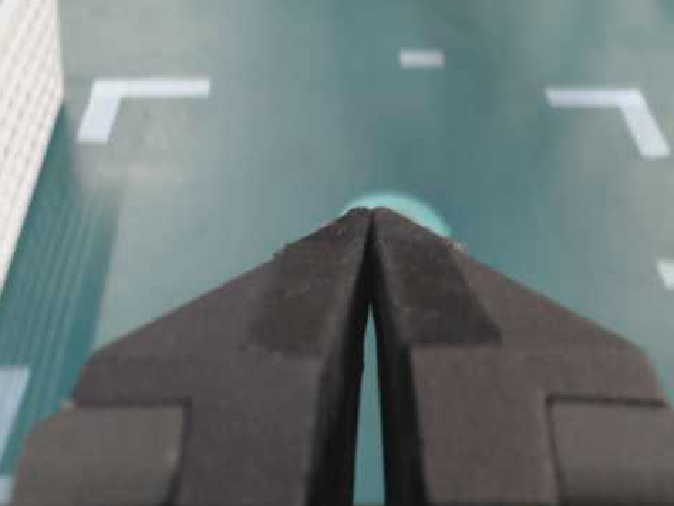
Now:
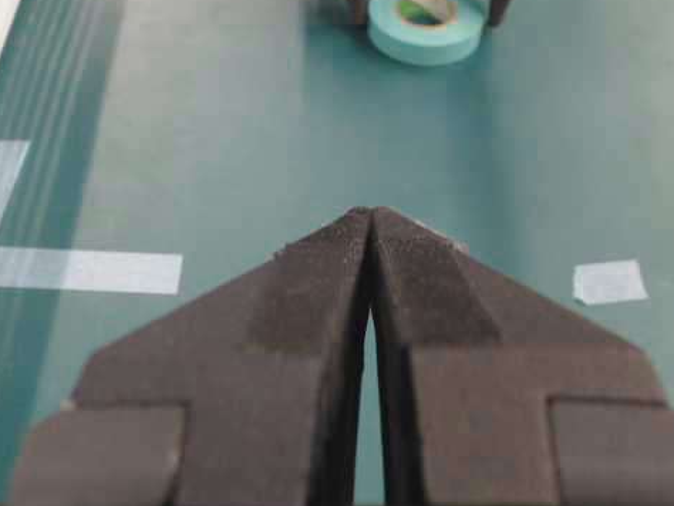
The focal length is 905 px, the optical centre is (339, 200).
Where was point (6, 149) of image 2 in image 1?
[8, 377]
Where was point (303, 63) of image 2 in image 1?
hidden
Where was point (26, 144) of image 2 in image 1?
[26, 371]
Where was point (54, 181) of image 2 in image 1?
[52, 408]
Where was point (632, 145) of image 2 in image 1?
hidden
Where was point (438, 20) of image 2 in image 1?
hidden
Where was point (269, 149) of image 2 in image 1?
hidden
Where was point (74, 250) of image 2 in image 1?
hidden
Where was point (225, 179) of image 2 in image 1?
hidden
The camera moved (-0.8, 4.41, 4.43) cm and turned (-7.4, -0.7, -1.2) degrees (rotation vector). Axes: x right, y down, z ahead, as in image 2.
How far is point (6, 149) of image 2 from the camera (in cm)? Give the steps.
Same point in image 1: (8, 377)
Lens distortion: small
Corrected for the turn = (8, 377) rotated by (7.4, 0.7, 1.2) degrees = (23, 251)
Shift in y = 251 - 149 = 102 px
Pixels from centre = 251 - 200 = 51 px
Depth = (focal length * move down - pixels from centre * move ahead) / shift = (905 * 4.41 - 51 * 4.43) / 102 = (3991.05 - 225.93) / 102 = 3765.12 / 102 = 36.9 cm
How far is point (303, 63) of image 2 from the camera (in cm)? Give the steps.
Same point in image 1: hidden, so can't triangulate
Estimated depth ≈ 41.4 cm
